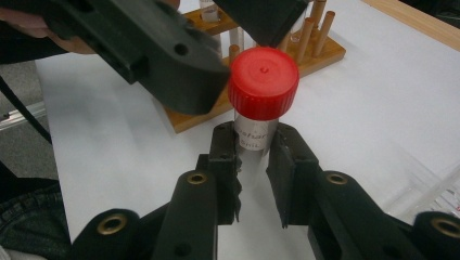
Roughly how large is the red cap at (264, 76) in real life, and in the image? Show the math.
Physical size ~ 1.7 cm
Edge pixels: (264, 48), (264, 119)
Apparent size = 119 - 48 = 71 px
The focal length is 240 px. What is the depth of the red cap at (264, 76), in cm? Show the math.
Depth = focal length * physical size / apparent size = 240 * 1.7 / 71 = 5.7 cm
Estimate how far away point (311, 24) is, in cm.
24.0
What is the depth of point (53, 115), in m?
0.27
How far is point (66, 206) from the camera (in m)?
0.21
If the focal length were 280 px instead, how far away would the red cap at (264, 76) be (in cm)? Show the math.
Depth = focal length * physical size / apparent size = 280 * 1.7 / 71 = 6.7 cm
